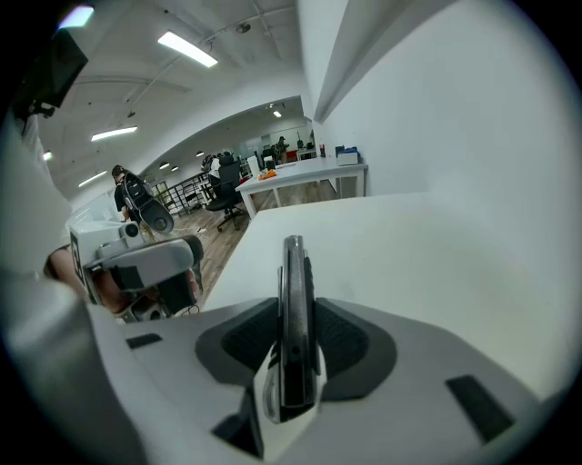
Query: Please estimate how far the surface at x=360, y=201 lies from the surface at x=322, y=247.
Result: 21.1 cm
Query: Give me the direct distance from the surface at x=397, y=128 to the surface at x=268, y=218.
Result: 65.7 cm
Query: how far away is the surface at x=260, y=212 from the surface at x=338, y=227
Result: 26.3 cm
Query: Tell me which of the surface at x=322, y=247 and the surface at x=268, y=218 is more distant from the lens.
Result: the surface at x=268, y=218
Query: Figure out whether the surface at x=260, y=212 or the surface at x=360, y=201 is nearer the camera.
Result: the surface at x=360, y=201
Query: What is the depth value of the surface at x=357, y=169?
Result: 84.7 cm
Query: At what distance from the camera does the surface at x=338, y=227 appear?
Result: 29.6 cm
